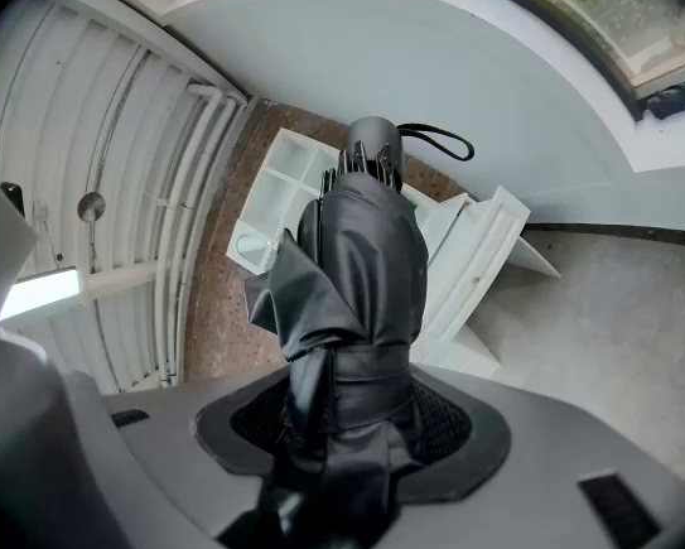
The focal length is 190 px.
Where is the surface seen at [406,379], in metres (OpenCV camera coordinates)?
(0.033, 0.055, 0.090)

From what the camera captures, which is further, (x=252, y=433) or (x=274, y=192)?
(x=274, y=192)

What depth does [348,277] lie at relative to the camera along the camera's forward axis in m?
0.092

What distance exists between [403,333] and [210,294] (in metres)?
2.340

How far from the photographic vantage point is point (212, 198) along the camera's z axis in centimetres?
165.4

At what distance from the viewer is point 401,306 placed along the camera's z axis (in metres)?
0.094

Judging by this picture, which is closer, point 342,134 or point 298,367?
point 298,367

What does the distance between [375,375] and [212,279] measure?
2250 mm

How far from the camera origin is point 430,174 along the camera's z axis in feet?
4.441

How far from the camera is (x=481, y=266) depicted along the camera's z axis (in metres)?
0.556

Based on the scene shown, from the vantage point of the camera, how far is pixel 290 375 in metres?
0.091

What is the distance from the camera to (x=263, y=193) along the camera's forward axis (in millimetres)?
1390

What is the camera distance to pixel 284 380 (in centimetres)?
8.8

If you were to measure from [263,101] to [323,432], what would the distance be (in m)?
2.307

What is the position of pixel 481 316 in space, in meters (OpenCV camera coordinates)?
(1.108, 0.342, 1.306)

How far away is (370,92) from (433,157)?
64.2 centimetres

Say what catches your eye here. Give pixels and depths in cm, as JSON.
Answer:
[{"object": "umbrella", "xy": [360, 251], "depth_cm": 9.4}]

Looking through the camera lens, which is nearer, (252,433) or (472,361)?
(252,433)
